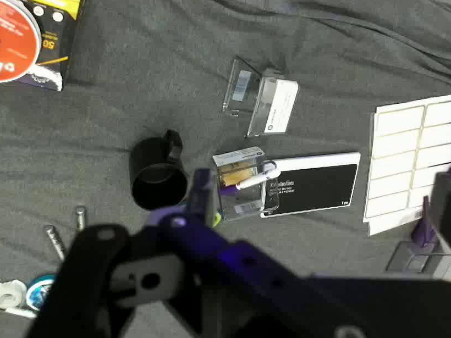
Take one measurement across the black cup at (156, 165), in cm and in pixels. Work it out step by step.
Physical size ≈ 11.2 cm
Opposite edges: (152, 138), (162, 206)
Apparent size = sqrt((162 - 152)^2 + (206 - 138)^2) = 69 px
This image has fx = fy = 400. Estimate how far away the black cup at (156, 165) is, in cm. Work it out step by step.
Distance = focal length * physical size / apparent size = 400 * 11.2 / 69 = 64.9 cm
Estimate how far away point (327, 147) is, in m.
0.772
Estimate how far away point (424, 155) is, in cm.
85.3
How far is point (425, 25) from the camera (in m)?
0.687
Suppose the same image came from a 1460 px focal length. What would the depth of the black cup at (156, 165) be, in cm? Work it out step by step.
Distance = focal length * physical size / apparent size = 1460 * 11.2 / 69 = 237.0 cm
